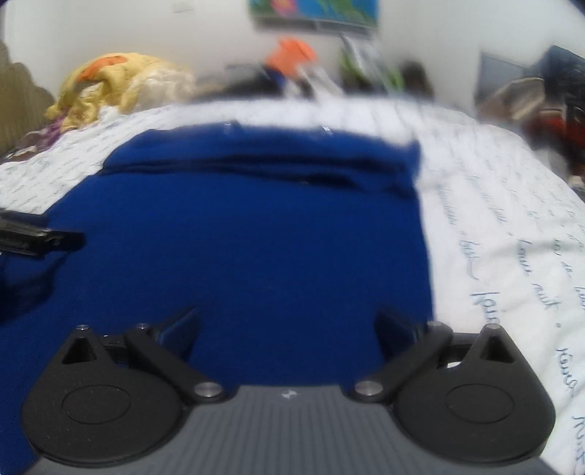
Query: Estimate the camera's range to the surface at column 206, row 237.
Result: The camera is 0.198 metres from the surface at column 206, row 237.
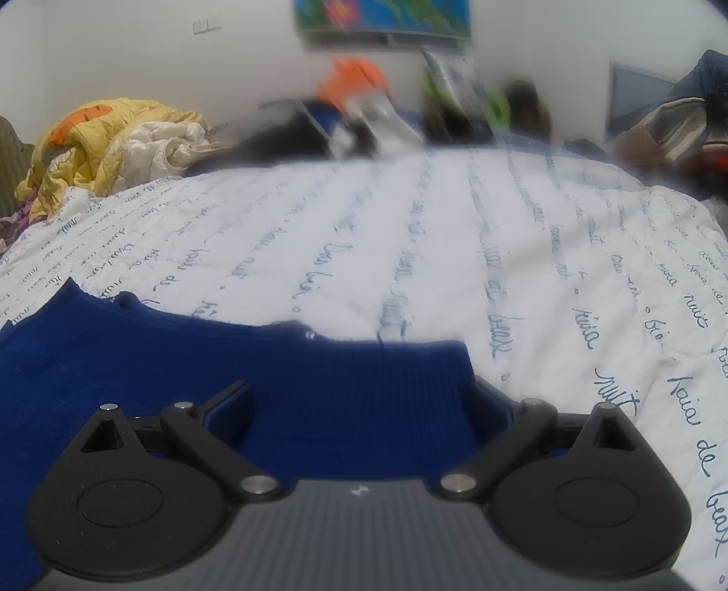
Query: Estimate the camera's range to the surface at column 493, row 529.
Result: The camera is 0.043 metres from the surface at column 493, row 529.
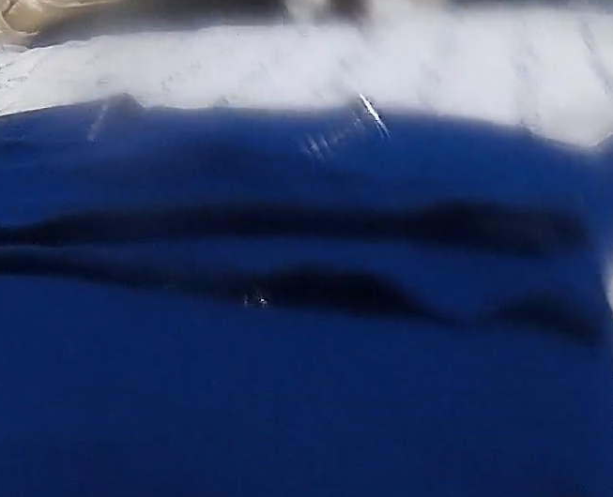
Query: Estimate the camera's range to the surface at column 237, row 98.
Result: The camera is 0.462 metres from the surface at column 237, row 98.
